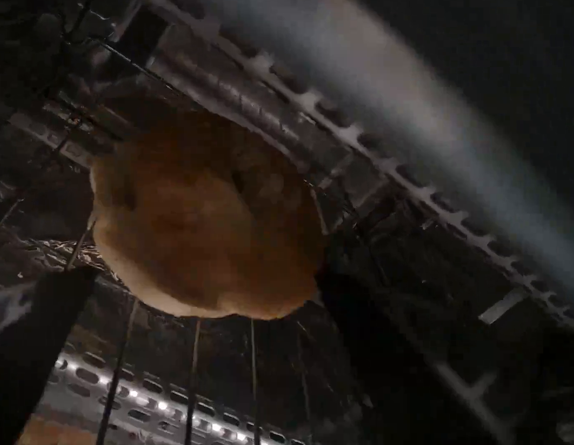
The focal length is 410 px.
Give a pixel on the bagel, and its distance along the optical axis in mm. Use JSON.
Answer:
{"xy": [206, 222], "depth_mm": 135}

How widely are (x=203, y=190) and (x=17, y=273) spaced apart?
0.104 metres

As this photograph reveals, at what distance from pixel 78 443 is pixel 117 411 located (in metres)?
0.020

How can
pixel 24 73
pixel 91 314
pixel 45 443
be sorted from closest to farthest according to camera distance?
pixel 45 443, pixel 91 314, pixel 24 73

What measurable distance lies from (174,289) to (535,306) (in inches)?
8.49

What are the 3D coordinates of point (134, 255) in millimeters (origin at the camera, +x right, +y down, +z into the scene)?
(-47, 11, 123)

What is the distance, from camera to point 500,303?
26.2 cm

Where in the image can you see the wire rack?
[226,391]

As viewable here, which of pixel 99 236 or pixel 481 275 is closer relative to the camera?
pixel 99 236

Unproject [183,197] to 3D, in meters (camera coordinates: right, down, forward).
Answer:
(-0.034, -0.008, 0.132)

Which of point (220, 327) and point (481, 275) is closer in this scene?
point (220, 327)

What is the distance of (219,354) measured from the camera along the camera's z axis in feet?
0.709

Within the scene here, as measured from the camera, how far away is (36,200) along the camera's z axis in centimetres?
21.1

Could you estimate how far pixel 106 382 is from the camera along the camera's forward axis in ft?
0.522

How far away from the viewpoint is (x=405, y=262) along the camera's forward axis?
357 mm

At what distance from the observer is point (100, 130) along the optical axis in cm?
27.8

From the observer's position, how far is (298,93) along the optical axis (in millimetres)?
91

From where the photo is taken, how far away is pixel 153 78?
0.306 metres
